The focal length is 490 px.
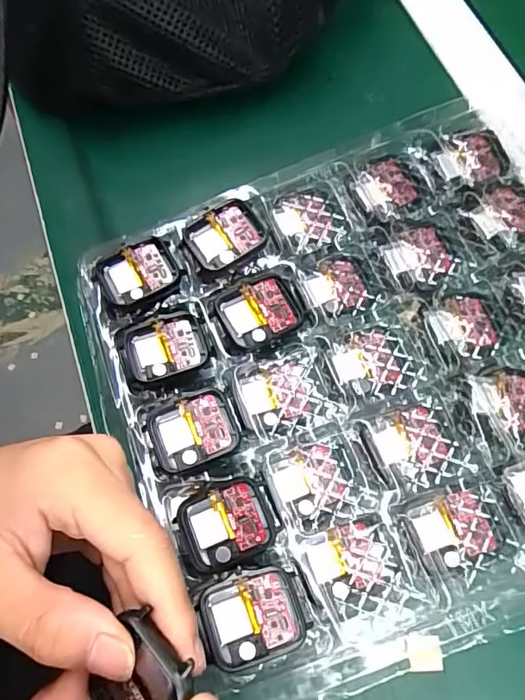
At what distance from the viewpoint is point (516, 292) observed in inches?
10.93

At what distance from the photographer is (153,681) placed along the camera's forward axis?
0.472 feet

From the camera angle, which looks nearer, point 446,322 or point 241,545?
point 241,545

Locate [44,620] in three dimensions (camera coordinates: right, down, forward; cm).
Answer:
(-6.8, 8.5, 13.9)

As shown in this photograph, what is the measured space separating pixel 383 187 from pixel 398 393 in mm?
133

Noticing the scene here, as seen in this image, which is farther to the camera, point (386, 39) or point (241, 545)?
point (386, 39)

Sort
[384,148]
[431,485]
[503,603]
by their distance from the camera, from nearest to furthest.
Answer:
[503,603], [431,485], [384,148]

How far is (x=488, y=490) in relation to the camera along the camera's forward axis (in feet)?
0.760

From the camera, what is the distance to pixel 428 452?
0.242 metres

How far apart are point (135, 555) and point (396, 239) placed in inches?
9.01

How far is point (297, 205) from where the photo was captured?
31.1cm

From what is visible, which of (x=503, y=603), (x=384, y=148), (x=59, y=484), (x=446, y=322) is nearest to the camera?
(x=59, y=484)

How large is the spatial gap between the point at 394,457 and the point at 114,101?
11.40 inches

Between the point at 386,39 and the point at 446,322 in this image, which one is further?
the point at 386,39

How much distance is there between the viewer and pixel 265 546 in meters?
0.217

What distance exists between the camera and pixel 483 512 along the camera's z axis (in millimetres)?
226

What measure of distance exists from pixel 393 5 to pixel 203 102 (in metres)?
0.171

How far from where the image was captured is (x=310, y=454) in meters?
0.245

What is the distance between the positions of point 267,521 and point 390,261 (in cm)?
16.4

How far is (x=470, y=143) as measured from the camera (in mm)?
321

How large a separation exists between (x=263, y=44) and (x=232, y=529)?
12.06 inches

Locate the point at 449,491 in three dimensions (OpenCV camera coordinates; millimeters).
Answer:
(91, 71, 233)

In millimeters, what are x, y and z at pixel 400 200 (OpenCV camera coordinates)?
(83, -87, 312)
